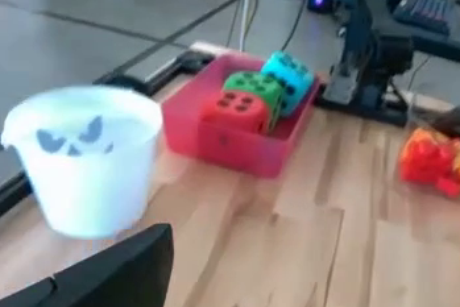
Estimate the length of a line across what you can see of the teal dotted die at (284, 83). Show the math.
Physical size ≈ 8.1 cm
Edges: (262, 67), (302, 97)
Size in pixels = sqrt((302 - 262)^2 + (97 - 67)^2) = 50 px
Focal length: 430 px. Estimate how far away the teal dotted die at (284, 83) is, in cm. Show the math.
Distance = focal length * physical size / size in pixels = 430 * 8.1 / 50 = 69.7 cm
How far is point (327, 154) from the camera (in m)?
0.668
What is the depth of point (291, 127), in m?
0.702
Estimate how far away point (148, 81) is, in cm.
73.8
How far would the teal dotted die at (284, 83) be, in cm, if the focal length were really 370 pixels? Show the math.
Distance = focal length * physical size / size in pixels = 370 * 8.1 / 50 = 59.9 cm
